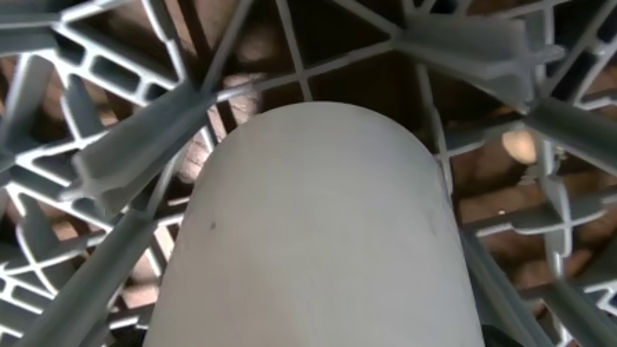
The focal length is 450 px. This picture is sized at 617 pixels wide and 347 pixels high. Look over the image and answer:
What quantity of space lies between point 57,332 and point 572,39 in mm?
173

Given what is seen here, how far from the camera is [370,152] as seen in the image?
0.092m

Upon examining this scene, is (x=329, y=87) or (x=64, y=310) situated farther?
(x=329, y=87)

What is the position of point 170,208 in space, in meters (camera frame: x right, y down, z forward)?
(-0.052, 0.013, 0.170)

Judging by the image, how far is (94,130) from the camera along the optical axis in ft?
0.506

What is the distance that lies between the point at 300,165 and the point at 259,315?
3.2 cm

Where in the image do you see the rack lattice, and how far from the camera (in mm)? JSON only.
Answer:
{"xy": [2, 179], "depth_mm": 156}

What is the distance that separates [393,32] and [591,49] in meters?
0.063

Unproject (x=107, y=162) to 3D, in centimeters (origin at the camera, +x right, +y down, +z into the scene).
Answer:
(-3.8, -0.2, 8.5)

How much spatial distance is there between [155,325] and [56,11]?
11.6 centimetres

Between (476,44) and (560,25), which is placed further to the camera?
(560,25)

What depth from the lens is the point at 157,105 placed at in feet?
0.404

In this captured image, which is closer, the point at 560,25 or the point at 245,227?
the point at 245,227

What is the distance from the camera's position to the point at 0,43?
0.128 meters

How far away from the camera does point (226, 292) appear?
0.234 ft

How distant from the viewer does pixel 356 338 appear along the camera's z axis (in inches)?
2.53

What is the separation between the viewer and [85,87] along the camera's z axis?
0.157 meters

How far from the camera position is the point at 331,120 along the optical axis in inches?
3.83

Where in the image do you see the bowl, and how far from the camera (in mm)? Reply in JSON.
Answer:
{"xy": [311, 261], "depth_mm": 72}
